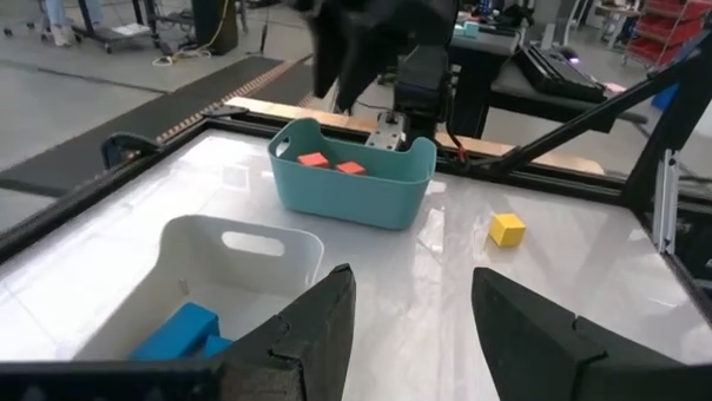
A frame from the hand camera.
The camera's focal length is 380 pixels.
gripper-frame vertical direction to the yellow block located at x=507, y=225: down
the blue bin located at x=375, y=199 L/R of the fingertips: left
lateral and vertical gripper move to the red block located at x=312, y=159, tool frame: left: 0.100 m and down: 0.046 m
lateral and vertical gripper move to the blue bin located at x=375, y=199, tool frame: left: 0.018 m and down: 0.085 m
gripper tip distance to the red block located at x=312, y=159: 0.414 m
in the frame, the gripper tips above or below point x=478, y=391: above
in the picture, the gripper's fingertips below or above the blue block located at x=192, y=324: above
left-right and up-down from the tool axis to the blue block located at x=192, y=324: left: 0.162 m and down: 0.131 m
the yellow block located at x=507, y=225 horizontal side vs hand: right
